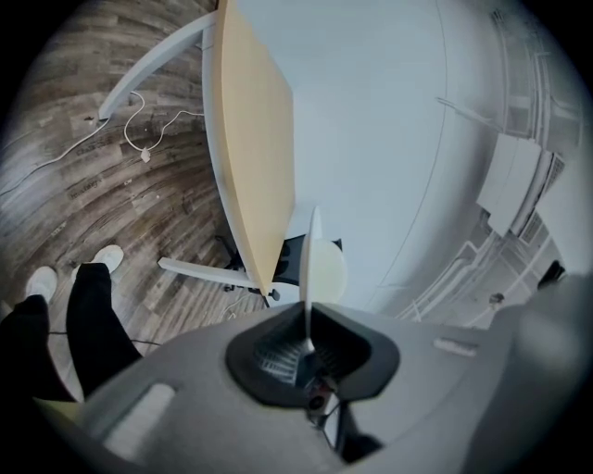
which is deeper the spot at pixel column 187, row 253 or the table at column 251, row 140 The spot at pixel column 187, row 253.
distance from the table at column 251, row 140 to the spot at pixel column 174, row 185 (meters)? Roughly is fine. 0.83 meters.
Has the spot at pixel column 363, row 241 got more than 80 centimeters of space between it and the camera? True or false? True.
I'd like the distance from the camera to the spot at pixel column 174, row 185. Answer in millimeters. 761 millimeters.
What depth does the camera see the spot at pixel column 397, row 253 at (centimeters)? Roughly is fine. 181 centimeters.
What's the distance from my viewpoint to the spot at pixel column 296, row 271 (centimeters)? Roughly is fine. 114 centimeters.
